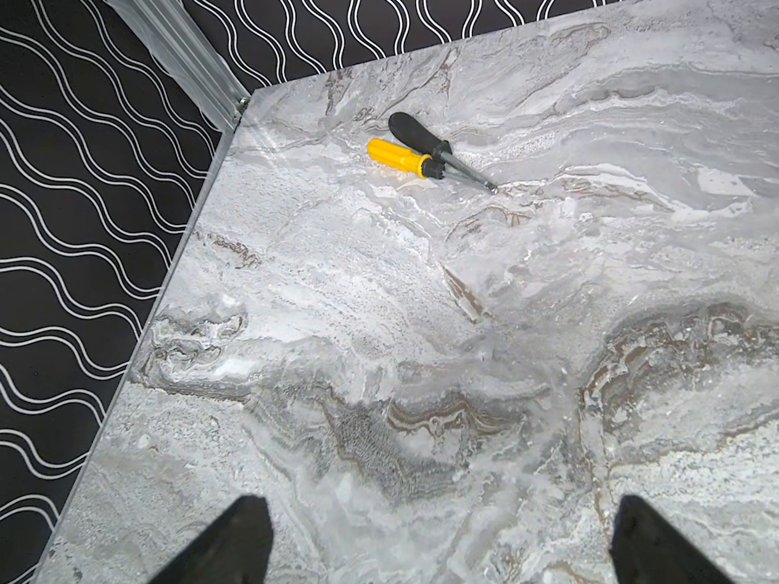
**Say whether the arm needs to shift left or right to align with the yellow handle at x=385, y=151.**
Left

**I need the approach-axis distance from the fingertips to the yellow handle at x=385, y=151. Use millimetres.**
About 315 millimetres

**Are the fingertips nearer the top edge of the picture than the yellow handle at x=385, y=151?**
No

